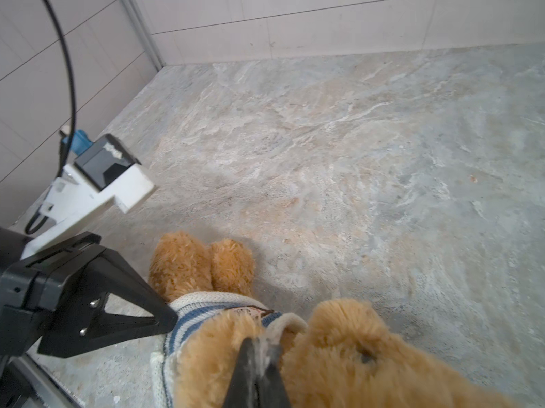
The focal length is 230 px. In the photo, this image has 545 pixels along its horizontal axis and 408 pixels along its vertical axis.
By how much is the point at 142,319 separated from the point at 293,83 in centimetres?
50.1

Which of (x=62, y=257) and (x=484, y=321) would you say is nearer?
(x=62, y=257)

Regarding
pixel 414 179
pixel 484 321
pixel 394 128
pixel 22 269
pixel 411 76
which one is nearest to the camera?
pixel 22 269

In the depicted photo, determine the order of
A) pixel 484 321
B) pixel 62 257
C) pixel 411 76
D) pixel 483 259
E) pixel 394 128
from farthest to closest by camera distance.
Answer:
pixel 411 76 → pixel 394 128 → pixel 483 259 → pixel 484 321 → pixel 62 257

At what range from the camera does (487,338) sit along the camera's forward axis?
0.220m

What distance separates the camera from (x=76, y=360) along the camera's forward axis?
262 mm

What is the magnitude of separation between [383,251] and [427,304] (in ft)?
0.206

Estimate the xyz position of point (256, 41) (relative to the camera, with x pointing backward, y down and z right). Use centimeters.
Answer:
(-61.9, -38.8, -4.6)

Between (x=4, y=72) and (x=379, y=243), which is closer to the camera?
(x=379, y=243)

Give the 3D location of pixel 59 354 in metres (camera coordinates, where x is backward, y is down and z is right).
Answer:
(-0.139, 0.097, -0.148)

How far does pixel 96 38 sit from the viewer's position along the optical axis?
1.979 feet

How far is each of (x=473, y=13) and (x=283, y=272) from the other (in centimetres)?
54.3

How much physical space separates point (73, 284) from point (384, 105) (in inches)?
18.68

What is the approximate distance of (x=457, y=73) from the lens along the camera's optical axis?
43.3cm

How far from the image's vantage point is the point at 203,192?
38.6 centimetres

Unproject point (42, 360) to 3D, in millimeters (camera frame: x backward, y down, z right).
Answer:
(-268, 197, -310)

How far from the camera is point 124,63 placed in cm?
67.6

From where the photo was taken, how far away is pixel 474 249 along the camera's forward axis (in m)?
0.266

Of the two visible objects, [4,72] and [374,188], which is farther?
[4,72]

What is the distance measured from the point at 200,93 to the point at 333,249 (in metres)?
0.504

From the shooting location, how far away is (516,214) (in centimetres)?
28.1

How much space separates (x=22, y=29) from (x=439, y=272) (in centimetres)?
86.1

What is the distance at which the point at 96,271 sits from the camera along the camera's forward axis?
0.148m
